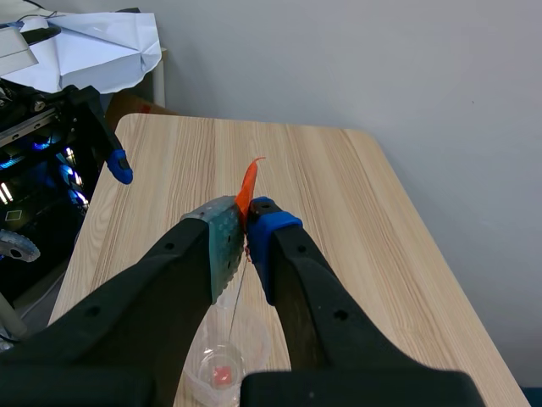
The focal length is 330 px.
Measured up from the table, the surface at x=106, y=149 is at 225 mm.
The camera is 425 mm above the table.
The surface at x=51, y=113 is 249 mm above the table.
